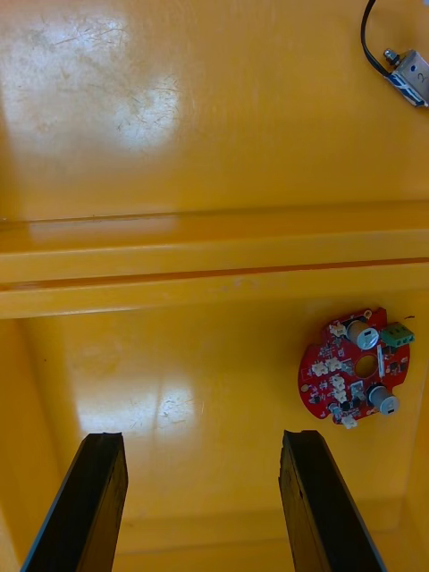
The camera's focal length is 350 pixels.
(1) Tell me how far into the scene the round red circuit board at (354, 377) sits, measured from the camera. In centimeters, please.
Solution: The round red circuit board at (354, 377) sits about 25.9 centimeters away.
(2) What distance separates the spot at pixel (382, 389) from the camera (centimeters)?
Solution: About 26.2 centimeters.
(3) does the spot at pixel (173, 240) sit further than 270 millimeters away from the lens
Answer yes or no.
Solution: No.
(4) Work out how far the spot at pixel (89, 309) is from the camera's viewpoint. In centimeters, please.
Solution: Looks like 17.9 centimeters.
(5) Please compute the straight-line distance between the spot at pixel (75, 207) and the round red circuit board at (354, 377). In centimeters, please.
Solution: roughly 22.9 centimeters
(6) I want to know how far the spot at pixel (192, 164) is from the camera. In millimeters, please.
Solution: It's roughly 218 millimeters from the lens.
